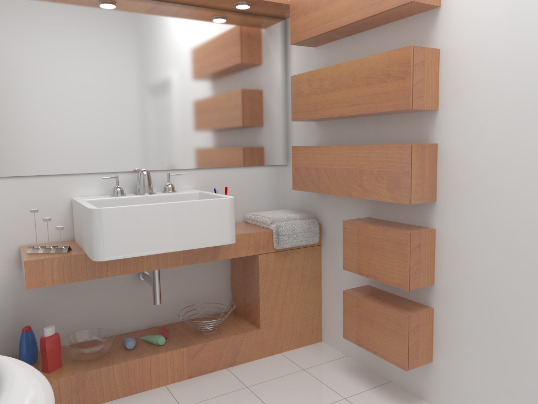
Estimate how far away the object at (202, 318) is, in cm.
253.8
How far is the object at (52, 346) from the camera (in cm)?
211.6
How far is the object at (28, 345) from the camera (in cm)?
217.2
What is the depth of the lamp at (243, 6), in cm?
253.0
